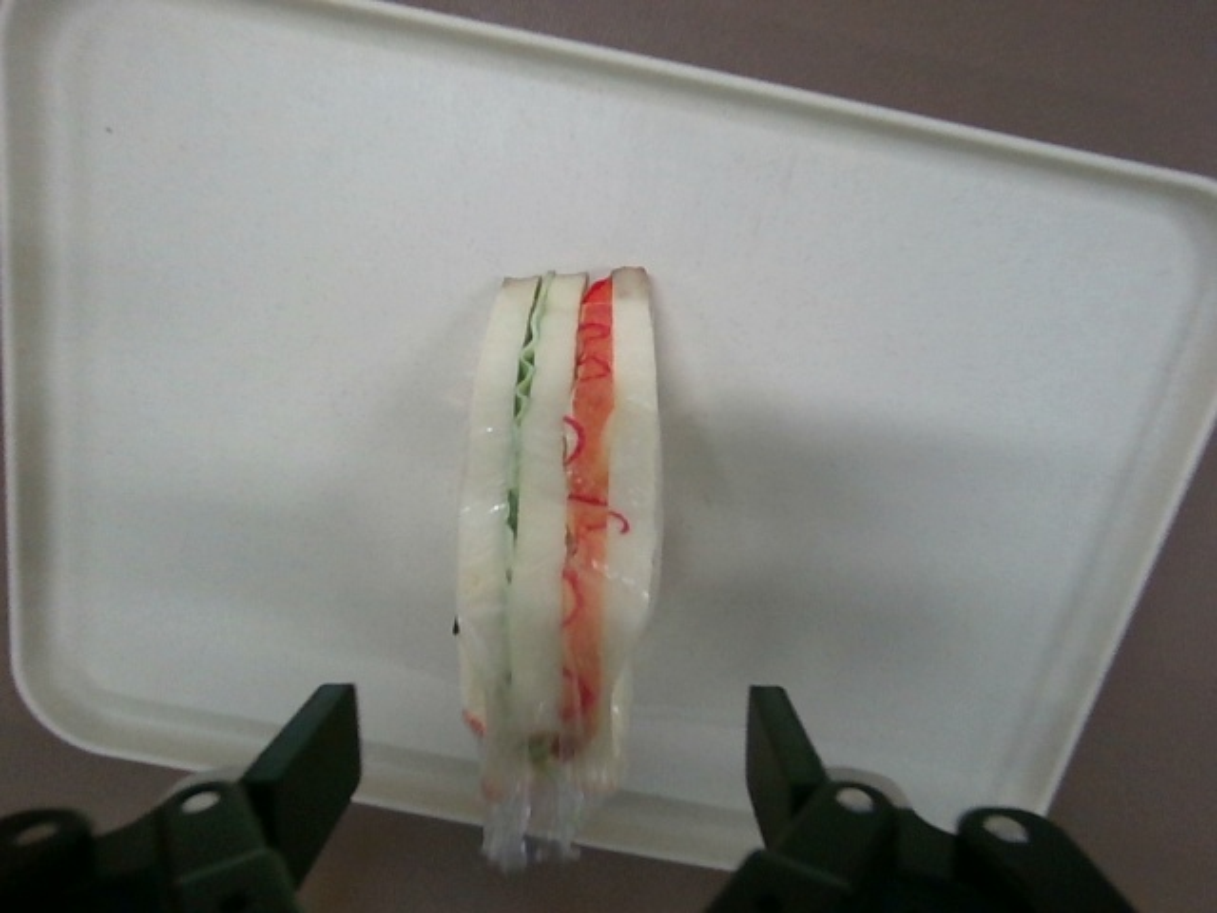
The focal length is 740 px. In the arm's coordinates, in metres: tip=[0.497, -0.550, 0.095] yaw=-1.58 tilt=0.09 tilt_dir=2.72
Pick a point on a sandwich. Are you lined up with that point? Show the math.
Sandwich: at (563, 552)
Going straight down, the gripper lands at: (561, 688)
Offset right in the picture ≈ 0.000 m
Offset up in the picture ≈ 0.029 m
Picture right, in the arm's axes = (cos(yaw), sin(yaw)) = (cos(-1.58), sin(-1.58)) = (-0.009, -1.000)
Picture up, in the arm's axes = (-sin(yaw), cos(yaw)) = (1.000, -0.009)
Move = offset right × picture right + offset up × picture up = 0.000 × (-0.009, -1.000) + 0.029 × (1.000, -0.009) = (0.029, 0.000) m
Target = tip + move = (0.497, -0.550) + (0.029, 0.000) = (0.526, -0.550) m
Length of the move = √(0.029² + 0.000²) = 0.029 m
Lined up (within 0.02 m)? 0.029 ≥ 0.02, so no
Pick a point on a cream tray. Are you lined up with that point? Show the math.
Cream tray: at (913, 381)
Going straight down, the gripper lands at: (561, 688)
Offset right in the picture ≈ 0.107 m
Offset up in the picture ≈ 0.058 m
Picture right, in the arm's axes = (cos(yaw), sin(yaw)) = (cos(-1.58), sin(-1.58)) = (-0.009, -1.000)
Picture up, in the arm's axes = (-sin(yaw), cos(yaw)) = (1.000, -0.009)
Move = offset right × picture right + offset up × picture up = 0.107 × (-0.009, -1.000) + 0.058 × (1.000, -0.009) = (0.057, -0.108) m
Target = tip + move = (0.497, -0.550) + (0.057, -0.108) = (0.554, -0.658) m
Length of the move = √(0.057² + (-0.108)²) = 0.122 m
Lined up (within 0.02 m)? 0.122 ≥ 0.02, so no
